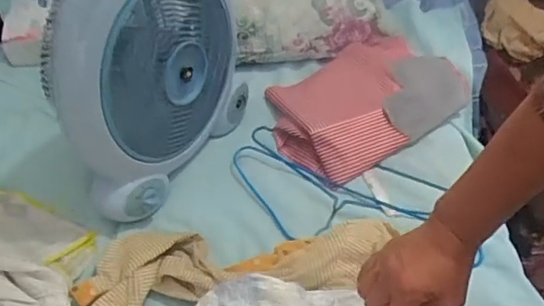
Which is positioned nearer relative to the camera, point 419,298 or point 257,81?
point 419,298

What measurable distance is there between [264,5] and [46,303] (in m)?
0.65

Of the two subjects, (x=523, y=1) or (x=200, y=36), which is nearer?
(x=200, y=36)

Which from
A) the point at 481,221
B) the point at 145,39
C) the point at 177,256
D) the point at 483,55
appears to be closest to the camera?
the point at 481,221

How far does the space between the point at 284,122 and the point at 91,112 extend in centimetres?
32.9

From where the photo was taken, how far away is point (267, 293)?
1.924 ft

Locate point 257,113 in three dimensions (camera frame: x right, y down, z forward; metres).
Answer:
(-0.025, -0.071, 0.912)

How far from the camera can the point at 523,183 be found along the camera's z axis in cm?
45.8

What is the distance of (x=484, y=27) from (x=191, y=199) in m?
0.75

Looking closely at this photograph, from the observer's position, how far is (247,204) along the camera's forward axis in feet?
2.61

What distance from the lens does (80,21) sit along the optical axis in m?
0.60

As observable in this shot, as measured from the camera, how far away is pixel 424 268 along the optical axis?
474 millimetres

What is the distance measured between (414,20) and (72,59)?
0.73 metres

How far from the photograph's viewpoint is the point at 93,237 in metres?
0.72

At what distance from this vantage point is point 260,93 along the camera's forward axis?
36.81 inches

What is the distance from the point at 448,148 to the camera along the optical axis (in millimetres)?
868

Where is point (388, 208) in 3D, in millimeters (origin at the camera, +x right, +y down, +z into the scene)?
(176, 84, 769)

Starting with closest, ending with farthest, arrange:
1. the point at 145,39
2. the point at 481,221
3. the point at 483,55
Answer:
the point at 481,221
the point at 145,39
the point at 483,55

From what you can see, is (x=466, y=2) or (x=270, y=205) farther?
(x=466, y=2)

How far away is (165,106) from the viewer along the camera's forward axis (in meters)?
0.72

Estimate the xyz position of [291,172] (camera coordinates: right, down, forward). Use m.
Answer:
(0.031, 0.031, 0.824)

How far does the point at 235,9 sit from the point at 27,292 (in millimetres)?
582

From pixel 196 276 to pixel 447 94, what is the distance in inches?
22.02
